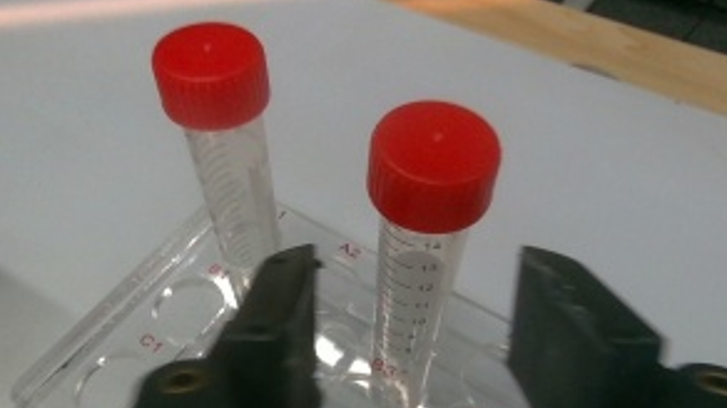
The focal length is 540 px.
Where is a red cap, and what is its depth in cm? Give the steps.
Location: (207, 58)
Endpoints: (155, 75), (267, 75)
Apparent span = 267 − 155 = 112 px
Real span ≈ 2.0 cm
Distance from the camera = focal length × real span / apparent span = 540 × 2.0 / 112 = 9.6 cm
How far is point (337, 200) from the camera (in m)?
0.246
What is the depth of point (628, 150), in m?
0.270
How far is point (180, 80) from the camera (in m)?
0.095
